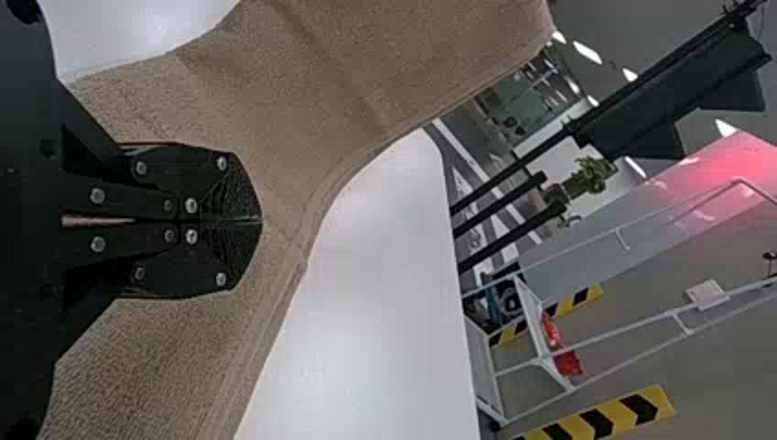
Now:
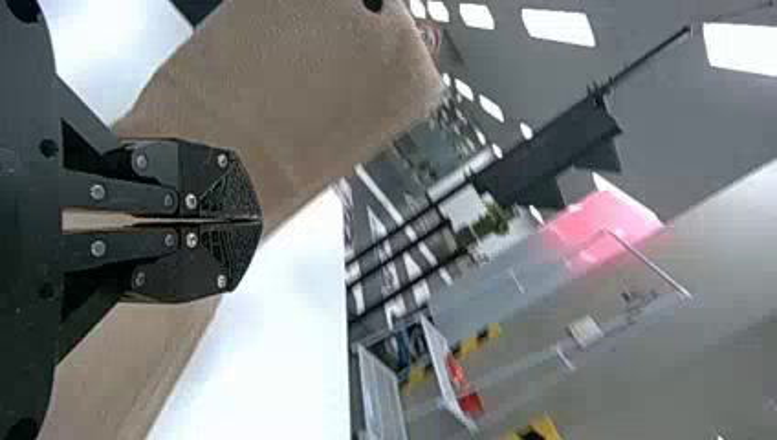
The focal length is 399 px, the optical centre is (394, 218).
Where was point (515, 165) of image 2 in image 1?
[625, 111]
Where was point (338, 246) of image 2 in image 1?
[441, 193]
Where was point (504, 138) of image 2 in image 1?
[603, 87]
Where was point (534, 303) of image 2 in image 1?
[641, 263]
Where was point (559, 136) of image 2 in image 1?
[680, 71]
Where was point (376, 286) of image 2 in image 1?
[463, 245]
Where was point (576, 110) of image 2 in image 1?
[703, 39]
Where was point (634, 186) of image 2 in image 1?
[773, 129]
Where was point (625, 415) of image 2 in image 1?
[759, 389]
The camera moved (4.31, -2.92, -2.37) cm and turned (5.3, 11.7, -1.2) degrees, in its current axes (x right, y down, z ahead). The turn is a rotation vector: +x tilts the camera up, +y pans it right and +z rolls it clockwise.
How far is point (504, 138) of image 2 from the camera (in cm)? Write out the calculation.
Same point in image 1: (603, 87)
Lens distortion: small
With the camera's turn undone = (603, 87) rotated by (-5.3, -11.7, 1.2) degrees = (506, 138)
Disparity in x = 506 - 504 = 2 px, too small to triangulate
Depth ≈ 676.3 cm
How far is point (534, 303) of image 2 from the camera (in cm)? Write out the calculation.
Same point in image 1: (641, 263)
Lens distortion: small
With the camera's turn undone = (641, 263) rotated by (-5.3, -11.7, 1.2) degrees = (541, 299)
Disparity in x = 541 - 534 = 7 px, too small to triangulate
Depth ≈ 230.7 cm
